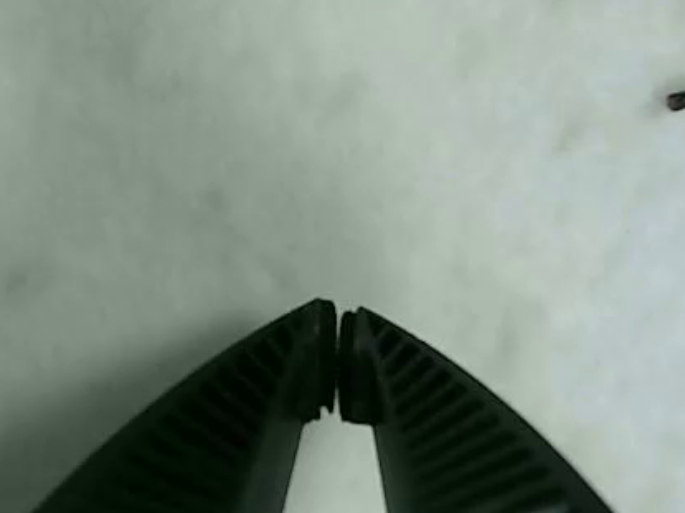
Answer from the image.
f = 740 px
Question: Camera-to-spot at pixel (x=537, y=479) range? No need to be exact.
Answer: Relative to the camera, the spot at pixel (x=537, y=479) sits at a depth of 0.09 m.

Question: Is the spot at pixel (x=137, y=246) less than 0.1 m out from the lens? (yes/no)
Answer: no

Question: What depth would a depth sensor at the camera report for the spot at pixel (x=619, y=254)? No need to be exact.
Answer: Judging by eye, the spot at pixel (x=619, y=254) is 0.13 m from the camera.

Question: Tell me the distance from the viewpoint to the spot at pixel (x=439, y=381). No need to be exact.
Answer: Along the camera's viewing axis, the spot at pixel (x=439, y=381) is 0.11 m out.

